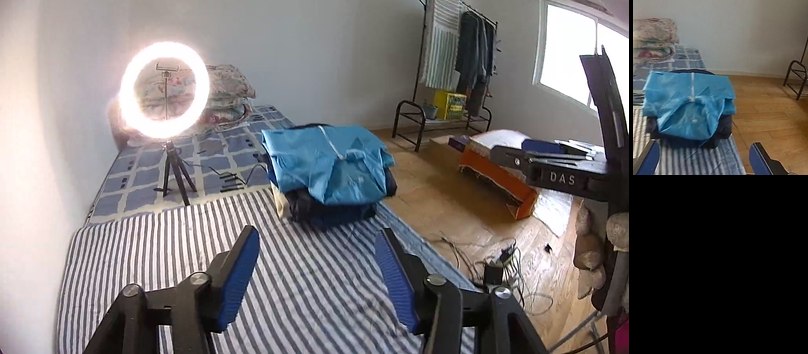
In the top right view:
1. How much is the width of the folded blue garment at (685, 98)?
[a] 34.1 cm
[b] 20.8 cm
[a]
